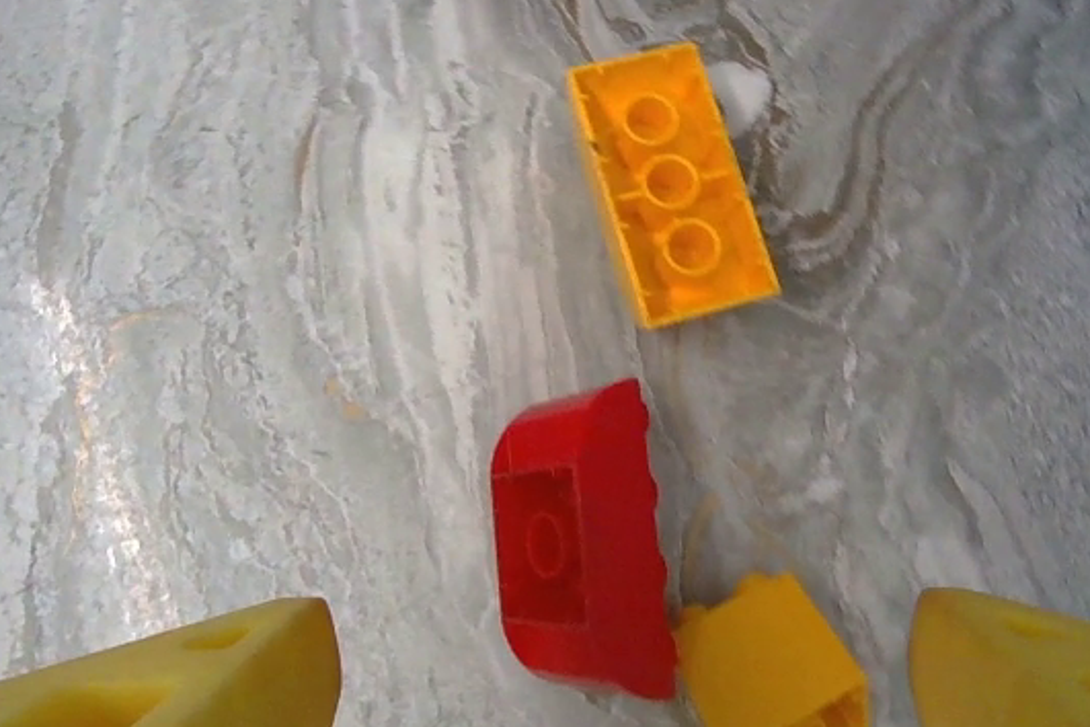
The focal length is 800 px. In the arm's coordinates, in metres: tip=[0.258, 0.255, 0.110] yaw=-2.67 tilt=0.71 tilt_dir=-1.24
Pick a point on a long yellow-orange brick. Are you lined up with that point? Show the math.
Long yellow-orange brick: pixel (672, 181)
Where the gripper would land, going straight down: (587, 599)
Gap right in the picture: about 0.021 m
Gap up in the picture: about 0.090 m
Picture right, in the arm's axes = (cos(yaw), sin(yaw)) = (cos(-2.67), sin(-2.67)) = (-0.891, -0.454)
Picture up, in the arm's axes = (-sin(yaw), cos(yaw)) = (0.454, -0.891)
Move = gap right * picture right + gap up * picture up = 0.021 * (-0.891, -0.454) + 0.090 * (0.454, -0.891) = (0.022, -0.090) m
Target = tip + move = (0.258, 0.255) + (0.022, -0.090) = (0.280, 0.165) m
Length of the move = sqrt(0.022^2 + (-0.090)^2) = 0.093 m
Lined up (within 0.02 m)? 0.093 >= 0.02, so no
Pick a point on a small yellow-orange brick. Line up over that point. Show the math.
Small yellow-orange brick: pixel (772, 689)
Where the gripper would land, going straight down: (587, 599)
Gap right in the picture: about 0.037 m
Gap up in the picture: about -0.019 m
Picture right, in the arm's axes = (cos(yaw), sin(yaw)) = (cos(-2.67), sin(-2.67)) = (-0.891, -0.454)
Picture up, in the arm's axes = (-sin(yaw), cos(yaw)) = (0.454, -0.891)
Move = gap right * picture right + gap up * picture up = 0.037 * (-0.891, -0.454) + (-0.019) * (0.454, -0.891) = (-0.042, 0.000) m
Target = tip + move = (0.258, 0.255) + (-0.042, 0.000) = (0.216, 0.255) m
Length of the move = sqrt((-0.042)^2 + 0.000^2) = 0.042 m
Lined up before the move (within 0.02 m)? 0.042 >= 0.02, so no
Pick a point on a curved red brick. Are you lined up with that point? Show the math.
Curved red brick: pixel (579, 545)
Where the gripper would land, going straight down: (587, 599)
Gap right in the picture: about 0.000 m
Gap up in the picture: about 0.009 m
Picture right, in the arm's axes = (cos(yaw), sin(yaw)) = (cos(-2.67), sin(-2.67)) = (-0.891, -0.454)
Picture up, in the arm's axes = (-sin(yaw), cos(yaw)) = (0.454, -0.891)
Move = gap right * picture right + gap up * picture up = 0.000 * (-0.891, -0.454) + 0.009 * (0.454, -0.891) = (0.004, -0.008) m
Target = tip + move = (0.258, 0.255) + (0.004, -0.008) = (0.262, 0.247) m
Length of the move = sqrt(0.004^2 + (-0.008)^2) = 0.009 m
Lined up (within 0.02 m)? 0.009 < 0.02, so yes
